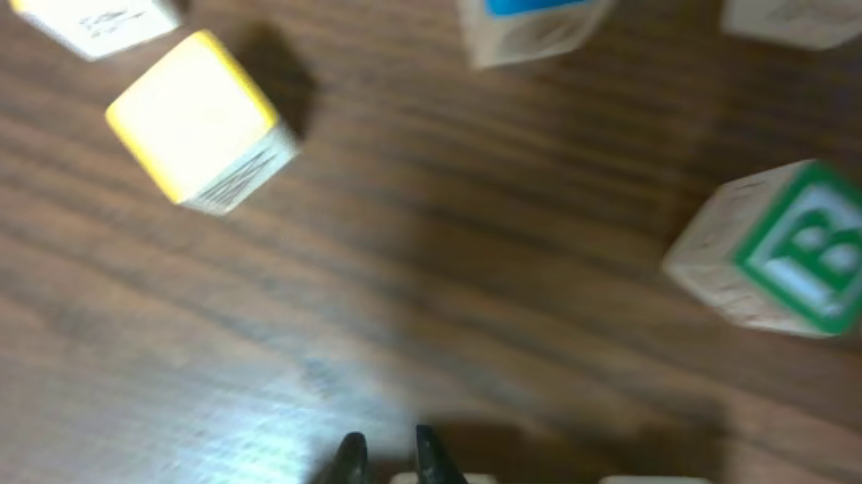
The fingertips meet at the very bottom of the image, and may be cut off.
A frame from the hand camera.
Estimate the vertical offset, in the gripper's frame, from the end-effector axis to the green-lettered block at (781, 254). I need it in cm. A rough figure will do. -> You'd move 3 cm up.
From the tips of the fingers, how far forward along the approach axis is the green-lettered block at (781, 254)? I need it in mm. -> 37 mm along the approach axis.
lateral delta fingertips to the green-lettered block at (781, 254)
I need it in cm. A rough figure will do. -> About 9 cm right.
